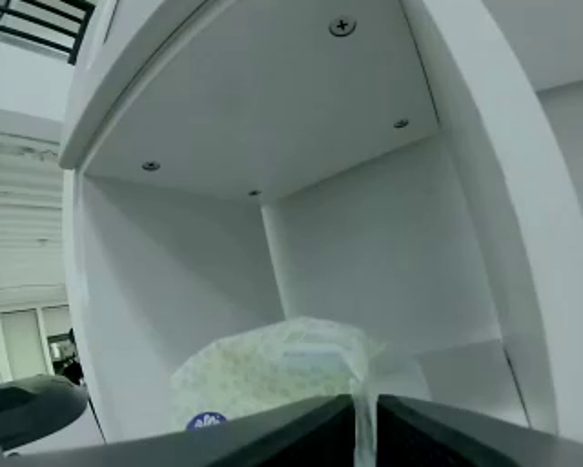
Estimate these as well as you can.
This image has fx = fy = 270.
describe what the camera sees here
A wrist-camera view up into a white shelf compartment with screws in its top panel, a pale plastic-wrapped pack inside and dark gripper jaws along the bottom edge.
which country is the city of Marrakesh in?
Morocco
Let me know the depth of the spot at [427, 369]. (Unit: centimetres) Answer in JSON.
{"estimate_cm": 25.5}
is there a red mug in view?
No, there's no red mug in view.
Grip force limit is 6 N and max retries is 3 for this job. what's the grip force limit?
6 N
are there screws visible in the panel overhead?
Yes, several.
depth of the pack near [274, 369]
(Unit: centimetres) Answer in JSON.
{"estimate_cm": 13.0}
